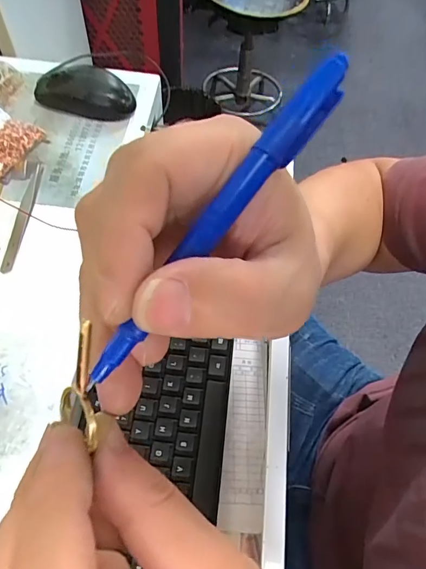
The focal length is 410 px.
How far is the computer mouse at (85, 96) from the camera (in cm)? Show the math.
Opposite edges: (37, 81), (136, 106)
Physical size across the line of sight: about 11.1 cm
Size in pixels = sqrt((136 - 37)^2 + (106 - 81)^2) = 102 px
Distance = focal length * physical size / size in pixels = 410 * 11.1 / 102 = 44.6 cm
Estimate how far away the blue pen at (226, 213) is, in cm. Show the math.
Opposite edges: (348, 63), (89, 377)
Physical size across the line of sight: about 13.1 cm
Size in pixels = sqrt((348 - 89)^2 + (377 - 63)^2) = 407 px
Distance = focal length * physical size / size in pixels = 410 * 13.1 / 407 = 13.2 cm
